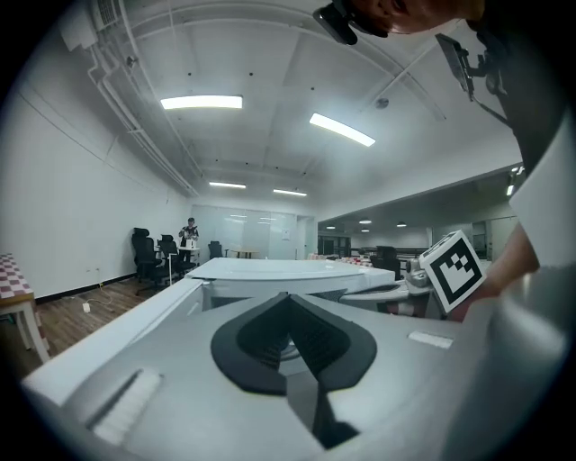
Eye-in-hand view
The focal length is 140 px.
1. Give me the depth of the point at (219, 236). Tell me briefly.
The depth at the point at (219, 236) is 18.0 feet.
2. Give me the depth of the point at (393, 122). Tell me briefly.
The depth at the point at (393, 122) is 7.1 feet.
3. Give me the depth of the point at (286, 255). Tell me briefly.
The depth at the point at (286, 255) is 20.2 feet.
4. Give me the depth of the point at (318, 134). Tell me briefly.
The depth at the point at (318, 134) is 10.5 feet.
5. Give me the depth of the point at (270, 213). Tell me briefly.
The depth at the point at (270, 213) is 20.4 feet.
